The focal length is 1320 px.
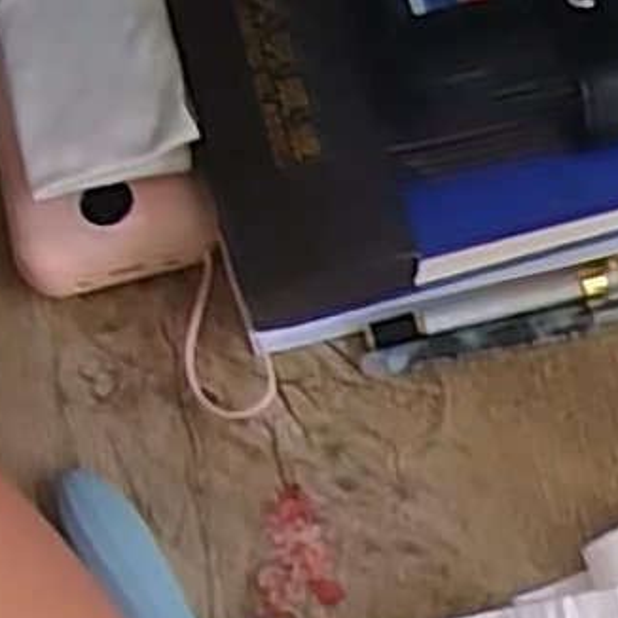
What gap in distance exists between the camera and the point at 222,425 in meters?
0.45

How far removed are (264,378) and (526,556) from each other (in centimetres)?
10.6

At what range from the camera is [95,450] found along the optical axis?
450 millimetres

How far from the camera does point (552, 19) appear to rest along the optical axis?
0.43 meters

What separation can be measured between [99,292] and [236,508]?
90 mm

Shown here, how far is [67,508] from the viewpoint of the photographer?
421mm

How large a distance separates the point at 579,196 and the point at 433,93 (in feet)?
0.20

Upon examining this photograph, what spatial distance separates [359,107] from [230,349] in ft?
0.32

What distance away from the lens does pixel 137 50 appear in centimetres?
43.8

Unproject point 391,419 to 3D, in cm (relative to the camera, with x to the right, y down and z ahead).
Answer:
(2.8, 3.7, 44.8)

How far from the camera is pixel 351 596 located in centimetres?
42.6

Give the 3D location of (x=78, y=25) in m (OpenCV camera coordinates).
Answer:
(-0.078, -0.096, 0.447)

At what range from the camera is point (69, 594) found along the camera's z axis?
37.6cm

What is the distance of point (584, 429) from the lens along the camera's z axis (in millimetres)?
443

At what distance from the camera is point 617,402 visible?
44.5cm

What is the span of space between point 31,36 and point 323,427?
164 millimetres

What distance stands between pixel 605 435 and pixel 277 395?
0.11 meters

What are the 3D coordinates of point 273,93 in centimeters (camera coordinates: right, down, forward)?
(-1.1, -6.8, 41.5)
